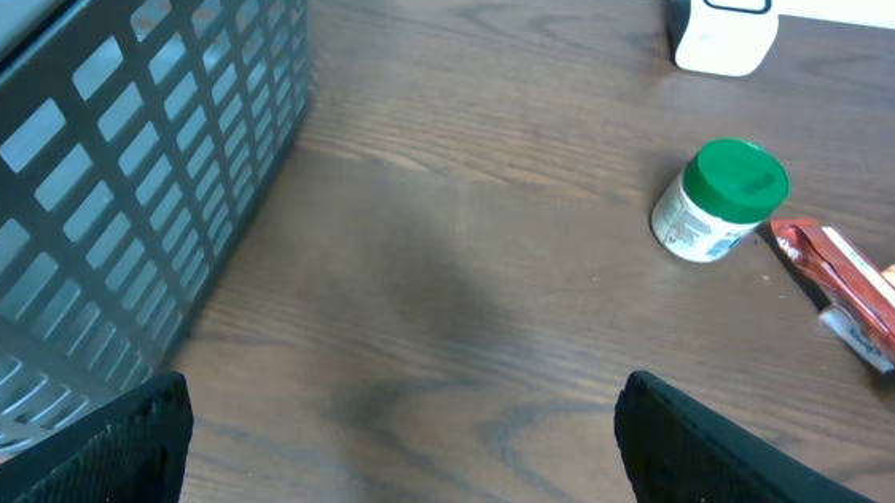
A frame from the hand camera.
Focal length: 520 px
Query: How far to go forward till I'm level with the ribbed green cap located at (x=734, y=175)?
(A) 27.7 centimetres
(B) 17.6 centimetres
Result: (A) 27.7 centimetres
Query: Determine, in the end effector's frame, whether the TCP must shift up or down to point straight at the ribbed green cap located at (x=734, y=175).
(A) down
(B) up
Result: (A) down
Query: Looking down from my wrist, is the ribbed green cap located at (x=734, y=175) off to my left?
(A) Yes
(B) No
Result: (B) No
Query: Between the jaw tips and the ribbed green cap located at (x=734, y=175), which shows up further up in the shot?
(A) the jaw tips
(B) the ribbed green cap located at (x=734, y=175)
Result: (B) the ribbed green cap located at (x=734, y=175)
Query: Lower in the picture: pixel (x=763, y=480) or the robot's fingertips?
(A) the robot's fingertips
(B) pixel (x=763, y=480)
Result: (B) pixel (x=763, y=480)
